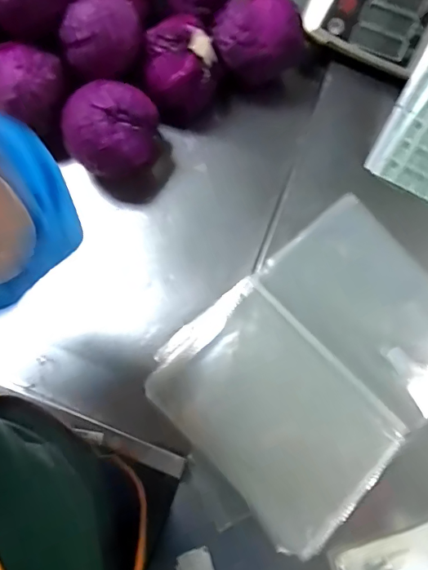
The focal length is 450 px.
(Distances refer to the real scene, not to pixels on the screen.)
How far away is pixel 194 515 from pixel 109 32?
592 mm

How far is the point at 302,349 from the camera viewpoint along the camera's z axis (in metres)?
0.56

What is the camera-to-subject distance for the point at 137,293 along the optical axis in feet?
2.03

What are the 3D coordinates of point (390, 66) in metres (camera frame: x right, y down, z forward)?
(0.250, -0.315, 0.664)

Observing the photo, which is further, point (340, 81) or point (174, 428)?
point (340, 81)

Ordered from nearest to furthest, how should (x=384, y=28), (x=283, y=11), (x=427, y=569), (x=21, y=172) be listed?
(x=21, y=172) < (x=427, y=569) < (x=283, y=11) < (x=384, y=28)

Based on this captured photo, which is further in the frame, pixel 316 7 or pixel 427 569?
pixel 316 7

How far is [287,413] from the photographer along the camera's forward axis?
1.796ft

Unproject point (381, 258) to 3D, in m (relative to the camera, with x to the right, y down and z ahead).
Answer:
(0.215, -0.036, 0.609)

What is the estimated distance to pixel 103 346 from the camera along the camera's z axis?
594mm

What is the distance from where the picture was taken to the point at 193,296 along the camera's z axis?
0.63 meters

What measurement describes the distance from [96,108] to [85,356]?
0.32 metres

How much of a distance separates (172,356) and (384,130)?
1.417ft

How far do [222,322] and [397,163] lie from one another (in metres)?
0.33

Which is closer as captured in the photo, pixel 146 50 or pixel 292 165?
pixel 146 50

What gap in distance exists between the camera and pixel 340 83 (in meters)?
0.70

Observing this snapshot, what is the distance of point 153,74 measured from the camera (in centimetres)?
58.0

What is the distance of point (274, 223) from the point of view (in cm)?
63.8

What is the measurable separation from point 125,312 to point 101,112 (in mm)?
259

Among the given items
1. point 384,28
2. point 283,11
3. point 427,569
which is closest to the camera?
point 427,569

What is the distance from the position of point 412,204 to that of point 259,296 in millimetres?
261

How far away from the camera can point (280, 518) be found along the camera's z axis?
1.721ft

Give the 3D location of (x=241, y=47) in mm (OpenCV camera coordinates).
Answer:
(35, -314, 595)
